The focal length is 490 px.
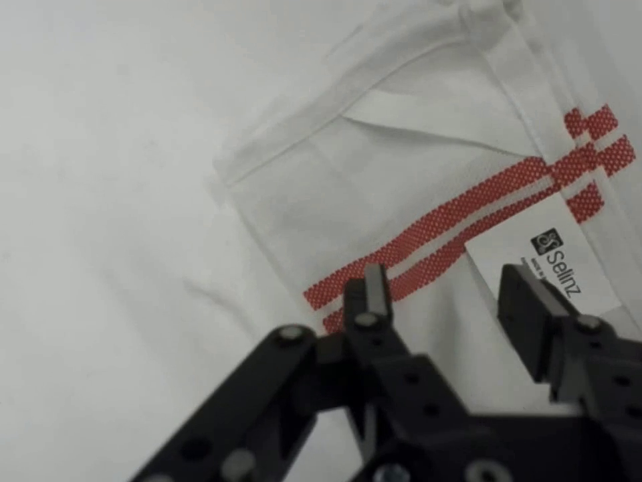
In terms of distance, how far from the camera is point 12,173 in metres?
0.256

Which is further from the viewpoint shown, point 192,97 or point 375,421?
point 192,97

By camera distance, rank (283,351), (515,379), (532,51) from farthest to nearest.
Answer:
(515,379)
(532,51)
(283,351)

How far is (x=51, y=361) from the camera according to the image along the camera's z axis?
275mm

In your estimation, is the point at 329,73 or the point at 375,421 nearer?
the point at 375,421

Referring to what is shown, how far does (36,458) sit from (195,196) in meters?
0.183

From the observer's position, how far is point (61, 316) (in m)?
0.268

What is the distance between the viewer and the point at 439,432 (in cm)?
8.1

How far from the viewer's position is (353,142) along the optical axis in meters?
0.203

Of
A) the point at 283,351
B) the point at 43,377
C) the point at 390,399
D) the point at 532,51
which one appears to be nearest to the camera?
the point at 390,399

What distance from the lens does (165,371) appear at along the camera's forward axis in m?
0.263

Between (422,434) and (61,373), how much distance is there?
0.253 meters

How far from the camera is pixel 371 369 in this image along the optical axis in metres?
0.101

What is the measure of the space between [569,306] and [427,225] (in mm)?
75

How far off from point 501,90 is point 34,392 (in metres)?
0.284

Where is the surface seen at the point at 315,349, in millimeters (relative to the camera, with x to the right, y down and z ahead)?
(-1, 26, 120)

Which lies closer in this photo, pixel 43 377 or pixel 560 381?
pixel 560 381

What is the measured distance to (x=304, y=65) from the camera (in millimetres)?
213

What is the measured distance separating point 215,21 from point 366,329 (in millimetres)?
162

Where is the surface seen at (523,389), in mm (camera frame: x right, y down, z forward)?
(89, 66, 210)

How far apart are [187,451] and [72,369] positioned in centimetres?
22.3

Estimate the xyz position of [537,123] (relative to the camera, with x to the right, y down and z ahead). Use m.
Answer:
(0.082, -0.045, 0.182)

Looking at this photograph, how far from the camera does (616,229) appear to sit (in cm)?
18.4
